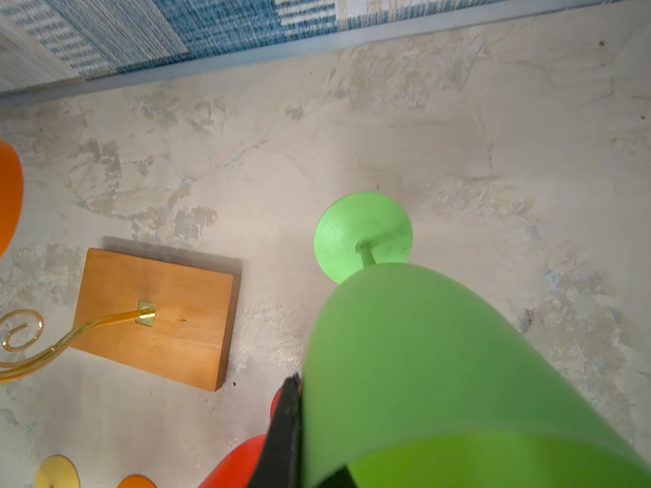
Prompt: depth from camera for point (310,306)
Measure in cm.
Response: 30.4

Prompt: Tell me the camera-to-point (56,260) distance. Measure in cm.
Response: 36.2

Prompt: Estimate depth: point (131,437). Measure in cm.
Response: 31.9

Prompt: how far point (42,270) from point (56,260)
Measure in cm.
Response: 2.9

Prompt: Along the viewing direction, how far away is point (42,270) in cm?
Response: 36.5

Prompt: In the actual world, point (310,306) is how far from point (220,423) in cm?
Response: 16.4

